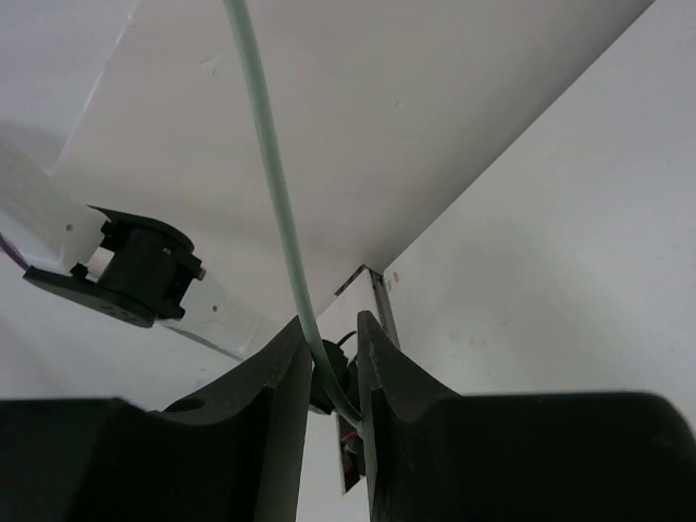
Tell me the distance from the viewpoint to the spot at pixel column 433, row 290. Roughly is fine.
65 centimetres
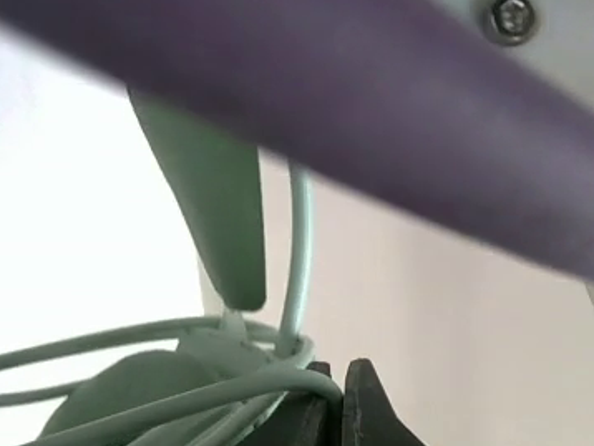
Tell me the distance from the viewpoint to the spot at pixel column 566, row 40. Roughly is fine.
8 centimetres
